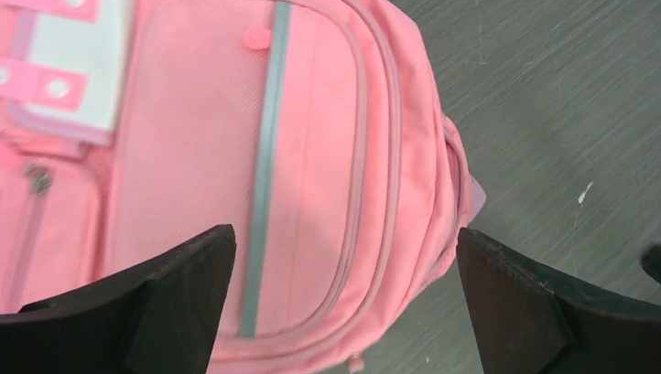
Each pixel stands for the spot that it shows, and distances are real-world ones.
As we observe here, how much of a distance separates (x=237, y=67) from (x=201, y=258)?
6.45 inches

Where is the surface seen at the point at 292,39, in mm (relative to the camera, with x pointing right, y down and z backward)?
(-23, -92, -248)

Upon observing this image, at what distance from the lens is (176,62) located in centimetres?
25.3

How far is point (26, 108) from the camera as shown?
251 mm

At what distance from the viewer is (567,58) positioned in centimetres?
40.5

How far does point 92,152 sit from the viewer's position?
25.6cm

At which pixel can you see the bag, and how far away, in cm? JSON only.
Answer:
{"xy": [192, 103], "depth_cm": 24.9}

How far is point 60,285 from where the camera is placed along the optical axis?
235mm

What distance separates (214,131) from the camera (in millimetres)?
246

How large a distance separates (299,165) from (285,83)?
0.169 ft

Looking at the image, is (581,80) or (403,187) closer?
(403,187)

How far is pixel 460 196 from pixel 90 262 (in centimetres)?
26.0

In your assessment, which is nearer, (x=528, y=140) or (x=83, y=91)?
(x=83, y=91)

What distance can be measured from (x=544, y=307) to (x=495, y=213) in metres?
0.315

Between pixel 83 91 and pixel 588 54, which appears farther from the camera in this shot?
pixel 588 54

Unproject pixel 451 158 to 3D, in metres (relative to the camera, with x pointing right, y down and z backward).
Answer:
(0.094, -0.022, -0.300)

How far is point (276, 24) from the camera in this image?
248 millimetres

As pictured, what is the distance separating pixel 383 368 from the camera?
0.346 m
